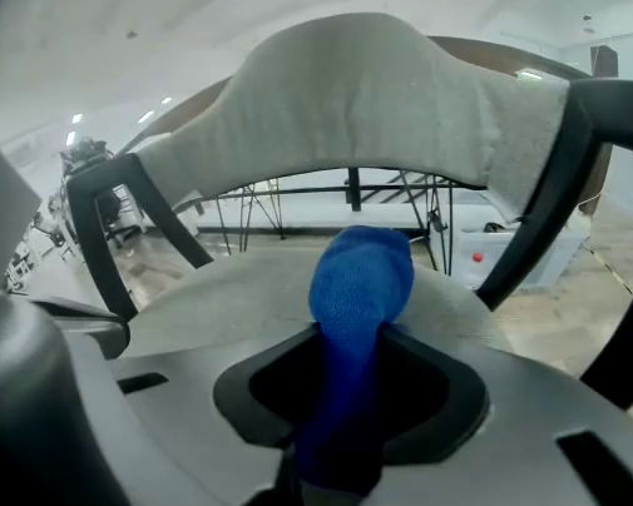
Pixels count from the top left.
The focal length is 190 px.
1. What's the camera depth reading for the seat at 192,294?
22.9 cm.
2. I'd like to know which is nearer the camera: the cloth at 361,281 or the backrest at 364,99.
The cloth.
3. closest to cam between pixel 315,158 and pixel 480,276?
Pixel 315,158.
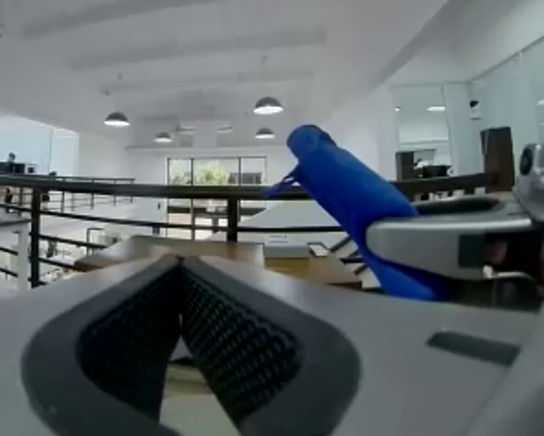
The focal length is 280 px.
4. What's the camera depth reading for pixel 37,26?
245.3 cm.
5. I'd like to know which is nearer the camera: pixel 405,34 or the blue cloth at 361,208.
The blue cloth at 361,208.
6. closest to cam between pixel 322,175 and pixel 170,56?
Pixel 322,175.
